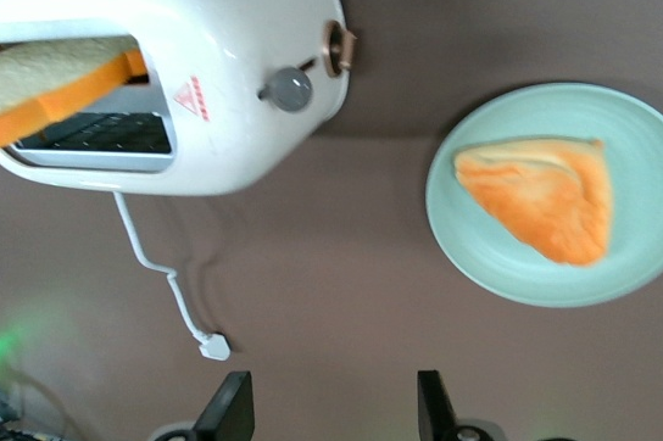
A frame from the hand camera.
[INFO] wrist-cam TCP alignment to the toaster (cm): left 5.6 / up 13.8
[INFO] the toaster ahead of fingertips along the approach axis (cm): 9.8
